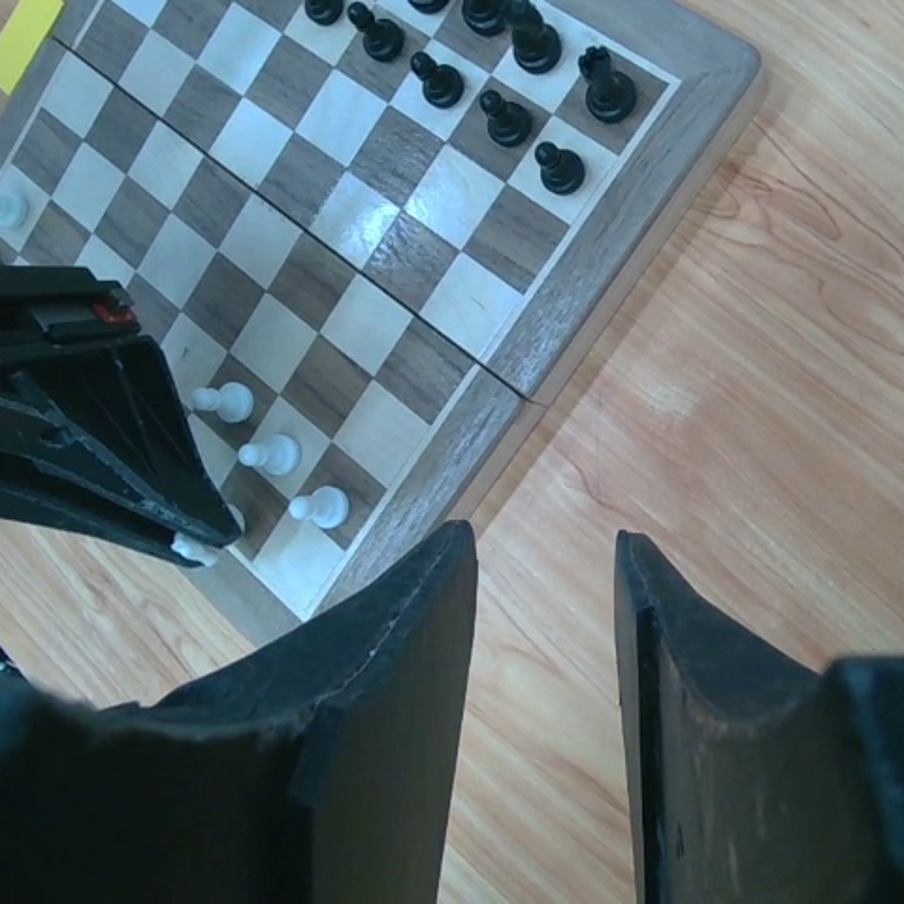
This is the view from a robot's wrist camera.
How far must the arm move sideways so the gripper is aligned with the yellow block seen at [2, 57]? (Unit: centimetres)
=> 26.0 cm to the left, more or less.
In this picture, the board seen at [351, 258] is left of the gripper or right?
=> left
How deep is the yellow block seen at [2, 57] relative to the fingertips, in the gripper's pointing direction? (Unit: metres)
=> 0.293 m more.
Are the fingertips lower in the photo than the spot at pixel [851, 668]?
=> No.
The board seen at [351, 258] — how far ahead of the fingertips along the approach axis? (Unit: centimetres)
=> 17.4 cm in the pointing direction.
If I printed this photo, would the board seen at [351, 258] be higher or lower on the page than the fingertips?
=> The board seen at [351, 258] is higher in the photo.
